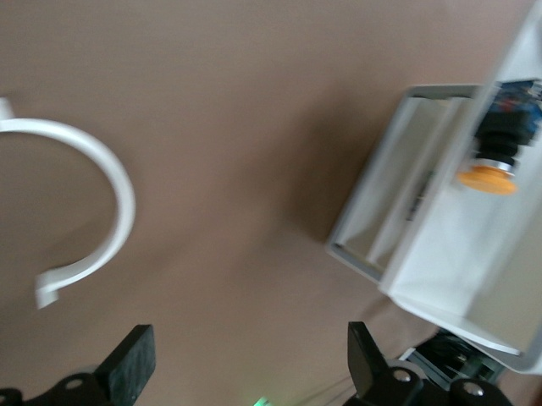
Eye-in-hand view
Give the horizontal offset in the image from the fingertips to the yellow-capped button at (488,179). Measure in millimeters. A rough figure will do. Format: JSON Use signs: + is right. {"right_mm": 215}
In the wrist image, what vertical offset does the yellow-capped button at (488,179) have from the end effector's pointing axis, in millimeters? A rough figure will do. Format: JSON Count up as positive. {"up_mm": 75}
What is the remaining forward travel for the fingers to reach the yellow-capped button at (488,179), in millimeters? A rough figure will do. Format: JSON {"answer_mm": 154}
